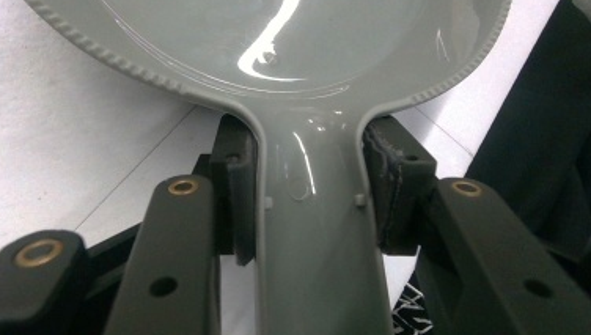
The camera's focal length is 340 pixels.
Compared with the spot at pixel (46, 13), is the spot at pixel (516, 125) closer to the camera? No.
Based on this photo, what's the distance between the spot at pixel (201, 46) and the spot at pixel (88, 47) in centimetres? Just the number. 3.7
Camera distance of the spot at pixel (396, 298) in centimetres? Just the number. 12.8
